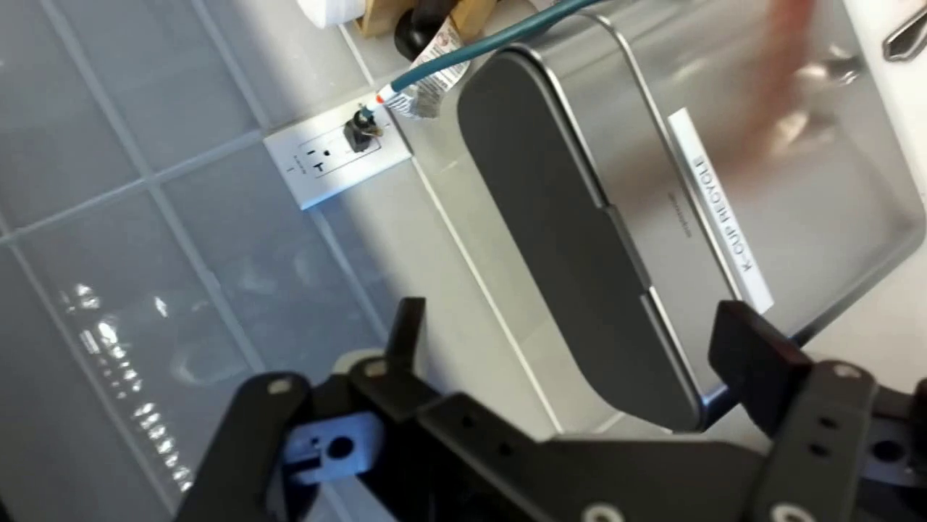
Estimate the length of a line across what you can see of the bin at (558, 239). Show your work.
Physical span: about 24.7 cm
Edge pixels: (531, 275), (880, 100)
Span in pixels = sqrt((880 - 531)^2 + (275 - 100)^2) = 390 px
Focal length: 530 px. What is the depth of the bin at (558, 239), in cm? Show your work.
Distance = focal length * physical span / span in pixels = 530 * 24.7 / 390 = 33.6 cm
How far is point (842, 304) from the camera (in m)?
0.319
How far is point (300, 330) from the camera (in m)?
0.465
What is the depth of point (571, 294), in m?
0.337
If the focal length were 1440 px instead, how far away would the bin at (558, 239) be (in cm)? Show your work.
Distance = focal length * physical span / span in pixels = 1440 * 24.7 / 390 = 91.2 cm
